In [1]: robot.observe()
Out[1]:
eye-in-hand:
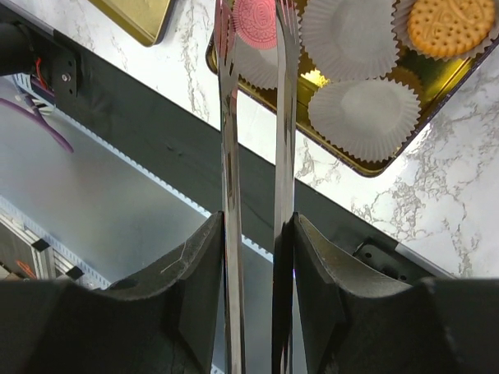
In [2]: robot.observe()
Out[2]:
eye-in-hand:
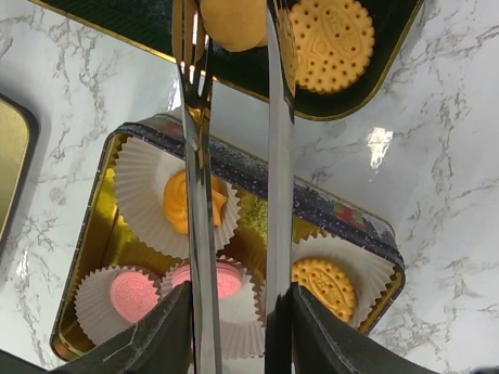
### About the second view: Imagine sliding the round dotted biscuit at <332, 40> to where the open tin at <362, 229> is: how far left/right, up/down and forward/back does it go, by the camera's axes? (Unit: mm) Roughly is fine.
17 mm to the right, 94 mm down, 10 mm forward

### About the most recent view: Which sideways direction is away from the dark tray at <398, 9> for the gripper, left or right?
left

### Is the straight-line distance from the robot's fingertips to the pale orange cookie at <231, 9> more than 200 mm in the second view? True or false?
false

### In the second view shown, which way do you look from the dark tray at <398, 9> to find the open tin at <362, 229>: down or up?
down

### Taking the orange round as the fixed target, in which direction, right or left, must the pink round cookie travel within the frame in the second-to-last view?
right

